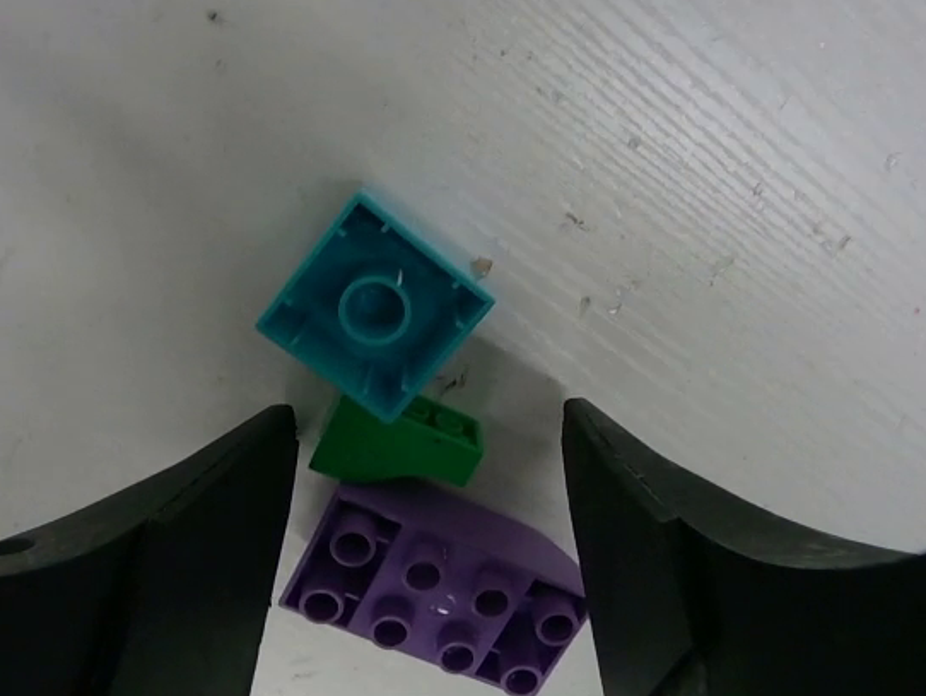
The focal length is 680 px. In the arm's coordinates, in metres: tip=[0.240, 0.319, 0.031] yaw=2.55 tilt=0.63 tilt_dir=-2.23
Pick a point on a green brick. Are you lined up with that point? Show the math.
Green brick: pixel (436, 443)
Spot straight below the gripper: (429, 415)
Offset right in the picture ~ 0.002 m
Offset up in the picture ~ -0.002 m
Picture right, in the arm's axes = (cos(yaw), sin(yaw)) = (cos(2.55), sin(2.55)) = (-0.830, 0.558)
Picture up, in the arm's axes = (-sin(yaw), cos(yaw)) = (-0.558, -0.830)
Move = offset right * picture right + offset up * picture up = 0.002 * (-0.830, 0.558) + (-0.002) * (-0.558, -0.830) = (-0.001, 0.003) m
Goal = tip + move = (0.240, 0.319) + (-0.001, 0.003) = (0.239, 0.322) m
Distance to move = sqrt((-0.001)**2 + 0.003**2) = 0.003 m
Lined up (within 0.02 m)? 0.003 < 0.02, so yes
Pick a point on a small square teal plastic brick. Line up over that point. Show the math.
Small square teal plastic brick: pixel (375, 310)
Spot straight below the gripper: (429, 415)
Offset right in the picture ~ -0.010 m
Offset up in the picture ~ 0.027 m
Picture right, in the arm's axes = (cos(yaw), sin(yaw)) = (cos(2.55), sin(2.55)) = (-0.830, 0.558)
Picture up, in the arm's axes = (-sin(yaw), cos(yaw)) = (-0.558, -0.830)
Move = offset right * picture right + offset up * picture up = -0.010 * (-0.830, 0.558) + 0.027 * (-0.558, -0.830) = (-0.007, -0.028) m
Goal = tip + move = (0.240, 0.319) + (-0.007, -0.028) = (0.233, 0.291) m
Distance to move = sqrt((-0.007)**2 + (-0.028)**2) = 0.029 m
Lined up before the move (within 0.02 m)? 0.029 >= 0.02, so no
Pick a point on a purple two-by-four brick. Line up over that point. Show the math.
Purple two-by-four brick: pixel (409, 566)
Spot straight below the gripper: (429, 415)
Offset right in the picture ~ -0.005 m
Offset up in the picture ~ -0.027 m
Picture right, in the arm's axes = (cos(yaw), sin(yaw)) = (cos(2.55), sin(2.55)) = (-0.830, 0.558)
Picture up, in the arm's axes = (-sin(yaw), cos(yaw)) = (-0.558, -0.830)
Move = offset right * picture right + offset up * picture up = -0.005 * (-0.830, 0.558) + (-0.027) * (-0.558, -0.830) = (0.019, 0.020) m
Goal = tip + move = (0.240, 0.319) + (0.019, 0.020) = (0.259, 0.339) m
Distance to move = sqrt(0.019**2 + 0.020**2) = 0.028 m
Lined up before the move (within 0.02 m)? 0.028 >= 0.02, so no
